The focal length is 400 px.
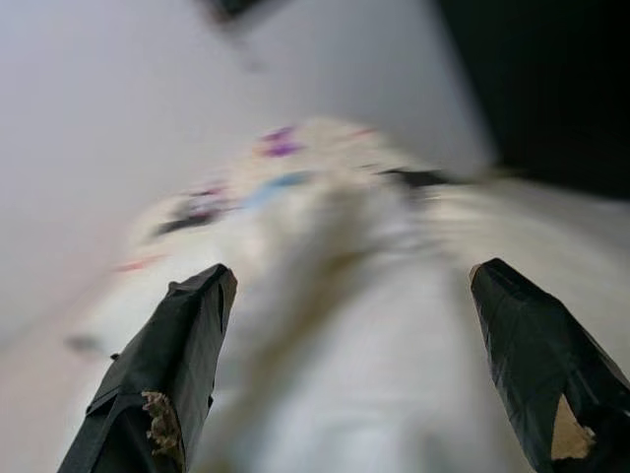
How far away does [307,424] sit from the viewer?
0.197m

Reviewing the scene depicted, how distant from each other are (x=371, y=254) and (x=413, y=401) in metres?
0.095

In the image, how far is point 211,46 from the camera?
92.4 cm

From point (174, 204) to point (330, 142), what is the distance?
397mm

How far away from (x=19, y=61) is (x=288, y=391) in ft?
3.290

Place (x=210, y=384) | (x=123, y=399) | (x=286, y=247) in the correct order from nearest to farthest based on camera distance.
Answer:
(x=123, y=399)
(x=210, y=384)
(x=286, y=247)

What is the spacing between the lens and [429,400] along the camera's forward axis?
187mm

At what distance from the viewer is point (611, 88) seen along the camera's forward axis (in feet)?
2.464

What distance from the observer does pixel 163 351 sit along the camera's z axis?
70 mm

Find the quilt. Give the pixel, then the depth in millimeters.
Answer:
[335,295], 236 millimeters

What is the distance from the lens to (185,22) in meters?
0.894

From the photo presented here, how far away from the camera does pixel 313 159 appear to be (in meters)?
0.828

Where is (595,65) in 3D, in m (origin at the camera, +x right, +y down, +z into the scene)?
(0.533, -0.314, 0.755)

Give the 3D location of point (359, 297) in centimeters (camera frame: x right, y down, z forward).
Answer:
(2.7, 4.0, 23.8)

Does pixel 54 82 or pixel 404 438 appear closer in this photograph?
pixel 404 438

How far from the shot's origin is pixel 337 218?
0.806ft

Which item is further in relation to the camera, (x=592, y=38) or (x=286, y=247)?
(x=592, y=38)

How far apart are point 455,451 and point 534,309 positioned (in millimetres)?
124
